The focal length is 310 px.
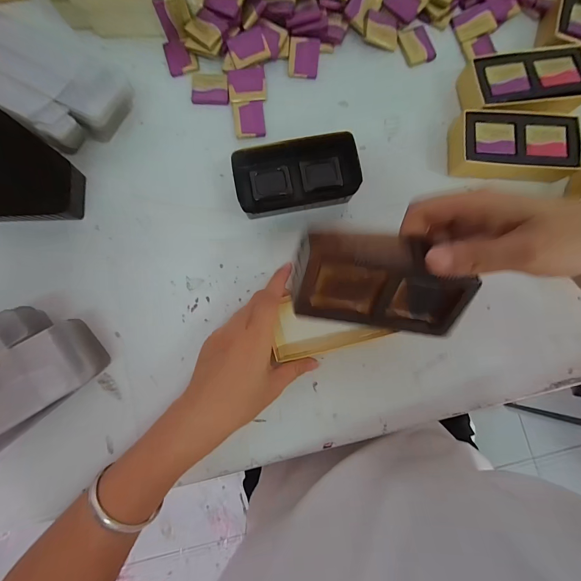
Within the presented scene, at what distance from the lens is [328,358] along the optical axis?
302 millimetres

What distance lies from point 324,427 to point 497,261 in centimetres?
21.4

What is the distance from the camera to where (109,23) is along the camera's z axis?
1.082ft

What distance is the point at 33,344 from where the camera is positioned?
0.852 feet

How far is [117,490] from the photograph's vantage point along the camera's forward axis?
0.219 m

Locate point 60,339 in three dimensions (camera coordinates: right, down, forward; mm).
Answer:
(-200, 43, 265)

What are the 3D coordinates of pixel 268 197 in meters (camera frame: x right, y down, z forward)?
(-0.022, -0.090, 0.298)

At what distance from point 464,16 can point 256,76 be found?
0.796ft

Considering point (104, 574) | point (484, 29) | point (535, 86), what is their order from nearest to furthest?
1. point (104, 574)
2. point (535, 86)
3. point (484, 29)

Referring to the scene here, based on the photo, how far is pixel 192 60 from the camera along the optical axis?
33.2 cm

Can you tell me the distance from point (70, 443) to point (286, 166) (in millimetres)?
335

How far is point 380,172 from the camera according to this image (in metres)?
0.322

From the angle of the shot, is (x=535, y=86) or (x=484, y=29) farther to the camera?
(x=484, y=29)

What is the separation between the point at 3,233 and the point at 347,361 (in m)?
0.359

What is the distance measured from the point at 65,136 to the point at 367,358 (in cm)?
35.8

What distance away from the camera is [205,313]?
1.004 feet

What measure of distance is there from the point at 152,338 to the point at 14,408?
11.7 cm

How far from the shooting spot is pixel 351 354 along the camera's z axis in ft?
0.993

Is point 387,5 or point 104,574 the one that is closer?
point 104,574

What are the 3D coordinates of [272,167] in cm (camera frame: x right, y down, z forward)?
(-1.7, -11.9, 29.4)

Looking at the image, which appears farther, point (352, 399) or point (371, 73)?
point (371, 73)

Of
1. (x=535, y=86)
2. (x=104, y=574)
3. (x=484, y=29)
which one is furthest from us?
(x=484, y=29)

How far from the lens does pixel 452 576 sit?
175mm
